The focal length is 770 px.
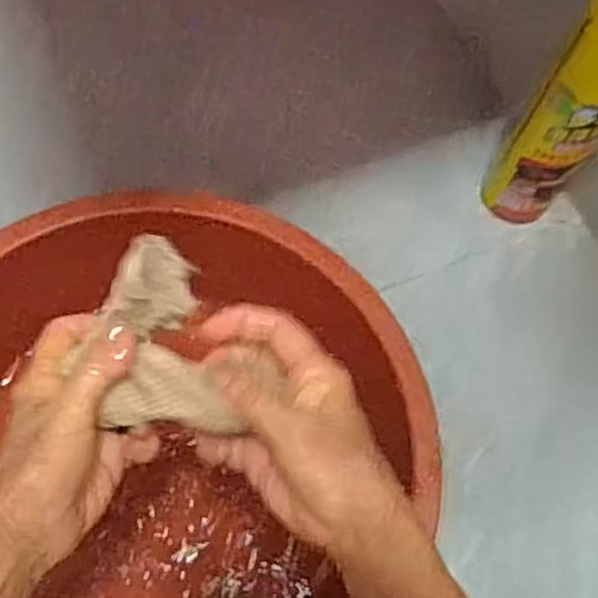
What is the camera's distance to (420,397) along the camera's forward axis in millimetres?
537

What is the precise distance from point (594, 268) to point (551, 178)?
0.104 m

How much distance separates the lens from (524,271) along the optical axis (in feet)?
2.337

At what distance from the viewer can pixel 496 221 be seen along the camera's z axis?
0.739m

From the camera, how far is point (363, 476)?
0.355 meters

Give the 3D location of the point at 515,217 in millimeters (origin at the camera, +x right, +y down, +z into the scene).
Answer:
(196, -74, 731)

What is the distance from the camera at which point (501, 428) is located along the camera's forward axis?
652 millimetres

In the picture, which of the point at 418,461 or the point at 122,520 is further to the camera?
the point at 122,520

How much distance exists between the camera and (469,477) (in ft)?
2.122

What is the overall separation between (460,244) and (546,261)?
77 mm

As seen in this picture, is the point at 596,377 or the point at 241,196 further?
the point at 241,196

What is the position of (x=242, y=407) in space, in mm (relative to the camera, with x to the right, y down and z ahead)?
(-28, 52, 368)

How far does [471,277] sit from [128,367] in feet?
1.366

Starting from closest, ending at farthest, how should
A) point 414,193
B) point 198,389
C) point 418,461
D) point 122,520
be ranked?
point 198,389, point 418,461, point 122,520, point 414,193

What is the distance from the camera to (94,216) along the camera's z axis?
559 mm

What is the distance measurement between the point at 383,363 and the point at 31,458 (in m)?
0.277

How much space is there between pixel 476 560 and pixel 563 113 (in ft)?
1.161

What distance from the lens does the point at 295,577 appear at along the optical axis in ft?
1.880

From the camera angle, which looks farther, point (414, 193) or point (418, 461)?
point (414, 193)

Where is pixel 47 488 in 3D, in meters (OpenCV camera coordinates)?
(-0.114, 0.086, 0.338)

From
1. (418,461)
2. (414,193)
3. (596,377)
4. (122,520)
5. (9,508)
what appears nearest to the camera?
(9,508)

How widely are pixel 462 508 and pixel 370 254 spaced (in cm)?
23.4

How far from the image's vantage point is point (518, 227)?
0.737 metres
